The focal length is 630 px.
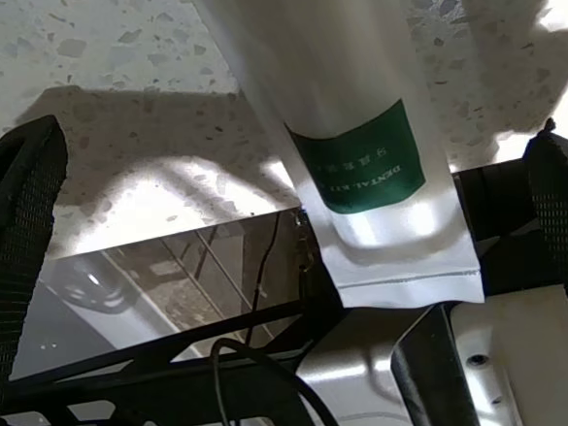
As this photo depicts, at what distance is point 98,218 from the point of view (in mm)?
171

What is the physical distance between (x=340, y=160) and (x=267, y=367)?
230 mm

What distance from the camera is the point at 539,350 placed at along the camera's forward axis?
29.2 cm

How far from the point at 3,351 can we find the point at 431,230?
0.103m

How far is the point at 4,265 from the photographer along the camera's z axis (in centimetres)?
9.0

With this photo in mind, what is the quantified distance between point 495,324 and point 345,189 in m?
0.203

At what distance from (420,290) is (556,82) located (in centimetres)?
7.2

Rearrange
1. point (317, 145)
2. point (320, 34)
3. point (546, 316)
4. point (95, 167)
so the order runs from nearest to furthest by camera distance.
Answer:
point (320, 34), point (317, 145), point (95, 167), point (546, 316)

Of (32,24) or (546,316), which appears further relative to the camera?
(546,316)

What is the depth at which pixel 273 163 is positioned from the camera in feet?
0.508

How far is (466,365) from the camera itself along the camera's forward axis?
334 mm

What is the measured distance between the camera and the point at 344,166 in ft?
0.429

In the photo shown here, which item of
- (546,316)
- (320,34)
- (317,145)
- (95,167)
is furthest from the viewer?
(546,316)

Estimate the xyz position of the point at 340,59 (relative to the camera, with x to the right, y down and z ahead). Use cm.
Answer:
(0.9, -2.6, 10.8)

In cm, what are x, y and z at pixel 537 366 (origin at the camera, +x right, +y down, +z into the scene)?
(11.0, 6.6, 28.7)

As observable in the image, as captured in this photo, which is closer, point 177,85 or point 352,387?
point 177,85

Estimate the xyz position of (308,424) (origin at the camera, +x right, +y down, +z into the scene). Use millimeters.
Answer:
(13, 119, 366)

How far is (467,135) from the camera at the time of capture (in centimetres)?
14.7

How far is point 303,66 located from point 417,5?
28 millimetres

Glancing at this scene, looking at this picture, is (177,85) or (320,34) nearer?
(320,34)

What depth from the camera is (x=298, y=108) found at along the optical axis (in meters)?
0.118

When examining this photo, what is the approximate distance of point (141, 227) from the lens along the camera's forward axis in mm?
174
